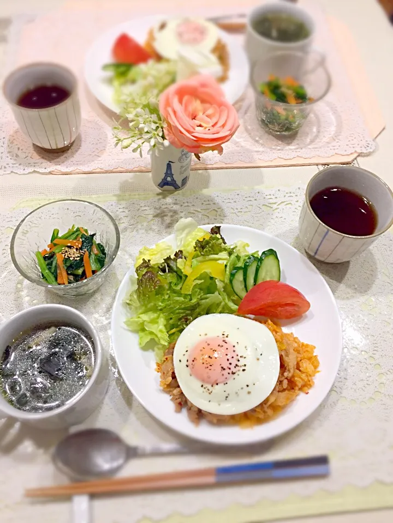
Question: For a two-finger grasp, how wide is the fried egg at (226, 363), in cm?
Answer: 8.8 cm

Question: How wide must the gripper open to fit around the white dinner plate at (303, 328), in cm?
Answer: 19.2 cm

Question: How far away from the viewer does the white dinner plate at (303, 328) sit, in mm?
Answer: 522 mm

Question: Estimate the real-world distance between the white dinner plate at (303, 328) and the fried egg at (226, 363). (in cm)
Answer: 8.9 cm

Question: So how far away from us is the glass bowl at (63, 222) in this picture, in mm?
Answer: 567 mm

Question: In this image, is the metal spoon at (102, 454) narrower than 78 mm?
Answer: yes

